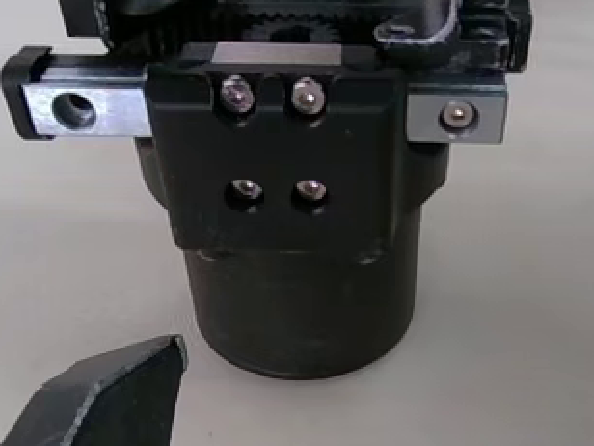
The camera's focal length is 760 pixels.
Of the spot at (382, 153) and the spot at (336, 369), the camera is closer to the spot at (382, 153).
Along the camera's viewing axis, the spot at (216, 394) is 14.5 cm out.
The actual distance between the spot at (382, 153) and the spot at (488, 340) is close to 5.9 cm.
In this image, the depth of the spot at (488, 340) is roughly 15.1 cm.
